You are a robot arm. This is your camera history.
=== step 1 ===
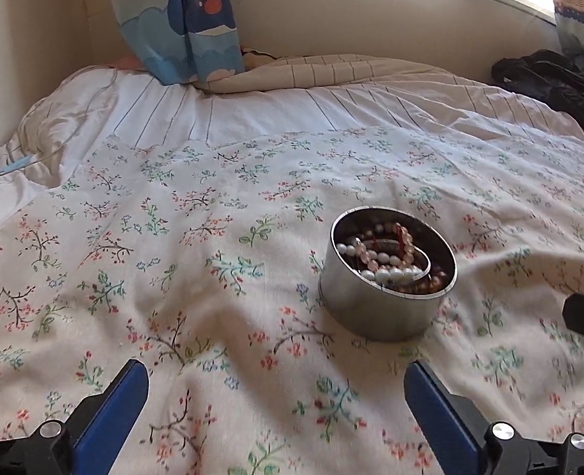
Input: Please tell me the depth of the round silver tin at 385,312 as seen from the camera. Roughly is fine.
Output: 19 cm
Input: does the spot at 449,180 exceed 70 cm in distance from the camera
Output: No
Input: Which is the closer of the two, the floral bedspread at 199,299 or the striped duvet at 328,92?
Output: The floral bedspread
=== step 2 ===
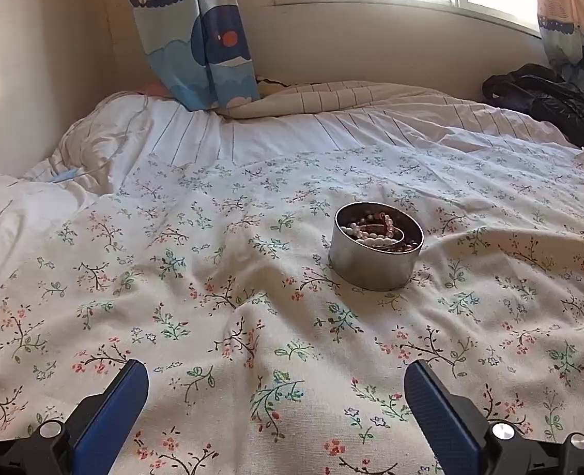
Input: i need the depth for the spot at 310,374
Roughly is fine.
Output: 21 cm
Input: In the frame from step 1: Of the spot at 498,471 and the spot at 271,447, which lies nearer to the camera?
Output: The spot at 498,471
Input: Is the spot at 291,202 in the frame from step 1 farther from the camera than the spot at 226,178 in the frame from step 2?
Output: No
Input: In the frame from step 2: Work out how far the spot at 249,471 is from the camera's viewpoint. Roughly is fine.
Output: 14 cm
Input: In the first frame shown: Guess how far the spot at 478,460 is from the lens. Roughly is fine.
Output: 5 cm
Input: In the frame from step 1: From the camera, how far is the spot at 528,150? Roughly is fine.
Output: 48 cm
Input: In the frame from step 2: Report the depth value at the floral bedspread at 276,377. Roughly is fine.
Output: 20 cm
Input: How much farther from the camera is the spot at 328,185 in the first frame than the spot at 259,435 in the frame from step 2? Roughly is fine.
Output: 18 cm
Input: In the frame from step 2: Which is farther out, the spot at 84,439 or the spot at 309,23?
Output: The spot at 309,23
